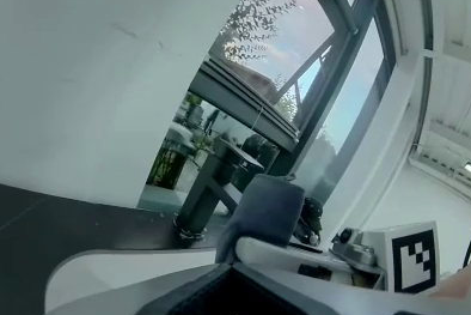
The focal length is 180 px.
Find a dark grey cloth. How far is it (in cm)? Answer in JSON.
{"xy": [268, 212], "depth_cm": 16.2}
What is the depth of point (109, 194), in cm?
29.5
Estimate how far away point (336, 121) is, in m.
1.253
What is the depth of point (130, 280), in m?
0.196
